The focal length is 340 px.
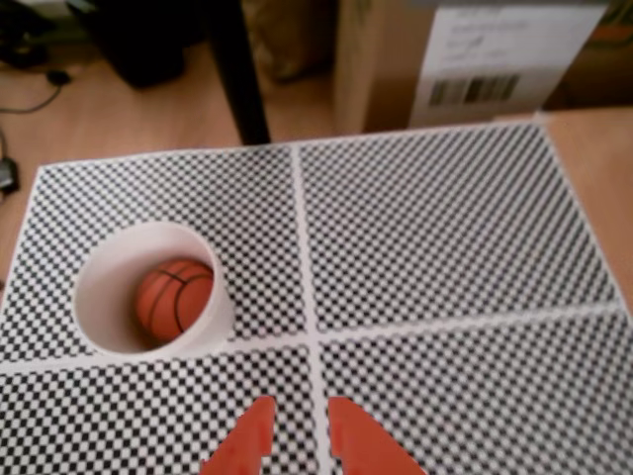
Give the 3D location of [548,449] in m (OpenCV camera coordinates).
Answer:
(0.186, 0.165, 0.270)

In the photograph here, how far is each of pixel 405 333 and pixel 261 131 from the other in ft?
0.83

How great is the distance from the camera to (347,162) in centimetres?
35.3

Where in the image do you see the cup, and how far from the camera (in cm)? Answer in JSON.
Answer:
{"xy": [119, 286], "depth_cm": 25.0}

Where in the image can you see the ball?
(175, 301)

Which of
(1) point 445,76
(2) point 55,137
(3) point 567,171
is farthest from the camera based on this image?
(2) point 55,137

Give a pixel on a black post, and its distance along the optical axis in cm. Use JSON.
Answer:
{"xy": [237, 69], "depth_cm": 30.6}

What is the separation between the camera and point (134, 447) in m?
0.27

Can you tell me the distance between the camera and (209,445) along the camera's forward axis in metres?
0.27

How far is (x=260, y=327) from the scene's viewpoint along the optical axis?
0.30 metres

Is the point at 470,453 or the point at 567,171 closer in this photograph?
the point at 470,453

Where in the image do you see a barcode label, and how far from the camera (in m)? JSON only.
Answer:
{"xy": [475, 59], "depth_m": 0.475}

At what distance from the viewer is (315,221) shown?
1.086 ft

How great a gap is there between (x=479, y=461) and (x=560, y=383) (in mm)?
98

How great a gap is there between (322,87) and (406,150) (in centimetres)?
70.3

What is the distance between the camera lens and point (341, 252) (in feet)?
1.05

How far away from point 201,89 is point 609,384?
112.6 centimetres

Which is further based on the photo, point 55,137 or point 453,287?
point 55,137

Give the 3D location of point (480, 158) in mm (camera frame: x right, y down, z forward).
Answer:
(173, -87, 359)

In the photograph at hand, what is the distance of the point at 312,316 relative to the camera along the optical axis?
0.991ft

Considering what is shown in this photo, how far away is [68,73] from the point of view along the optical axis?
3.439ft
